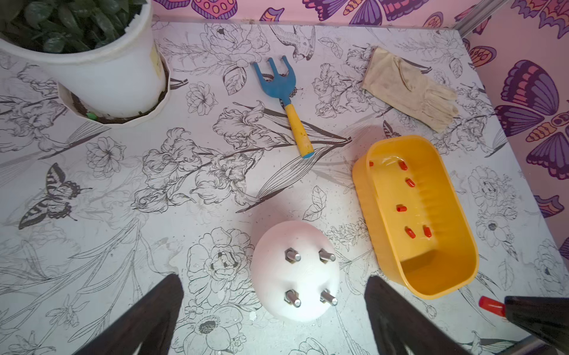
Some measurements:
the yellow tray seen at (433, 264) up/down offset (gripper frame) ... 22.4 cm down.
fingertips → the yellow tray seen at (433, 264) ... 42.5 cm.
